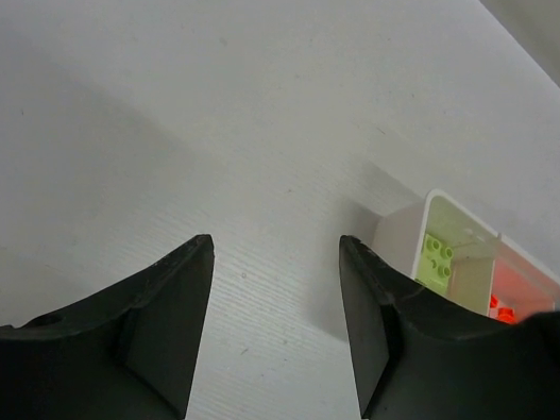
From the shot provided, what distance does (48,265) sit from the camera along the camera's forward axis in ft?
0.70

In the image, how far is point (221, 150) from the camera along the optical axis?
0.28m

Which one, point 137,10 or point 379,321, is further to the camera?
point 137,10

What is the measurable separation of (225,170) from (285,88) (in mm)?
86

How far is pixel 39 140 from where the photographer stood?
0.22m

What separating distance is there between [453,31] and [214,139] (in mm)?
330

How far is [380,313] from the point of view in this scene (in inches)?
3.32

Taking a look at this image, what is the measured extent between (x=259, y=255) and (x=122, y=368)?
0.651ft

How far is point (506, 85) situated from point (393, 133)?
22.2 cm

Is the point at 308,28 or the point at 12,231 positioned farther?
the point at 308,28

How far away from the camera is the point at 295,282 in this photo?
0.28 metres

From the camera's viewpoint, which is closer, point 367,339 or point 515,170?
point 367,339

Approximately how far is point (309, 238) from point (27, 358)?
251mm

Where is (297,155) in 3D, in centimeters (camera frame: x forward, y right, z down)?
(30.4, 1.3, -4.0)

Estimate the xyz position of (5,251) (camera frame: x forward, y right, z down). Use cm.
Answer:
(20.6, -13.3, 2.0)

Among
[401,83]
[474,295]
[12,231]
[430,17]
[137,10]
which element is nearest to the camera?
[12,231]

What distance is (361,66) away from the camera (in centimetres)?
36.0

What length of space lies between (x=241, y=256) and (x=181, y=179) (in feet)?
0.20

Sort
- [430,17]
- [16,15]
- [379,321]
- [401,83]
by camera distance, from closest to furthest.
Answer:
[379,321]
[16,15]
[401,83]
[430,17]

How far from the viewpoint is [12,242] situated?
0.682 ft

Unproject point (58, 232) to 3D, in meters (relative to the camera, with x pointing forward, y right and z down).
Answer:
(0.219, -0.114, 0.011)

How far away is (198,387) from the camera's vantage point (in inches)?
9.31

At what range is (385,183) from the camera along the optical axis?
13.51 inches
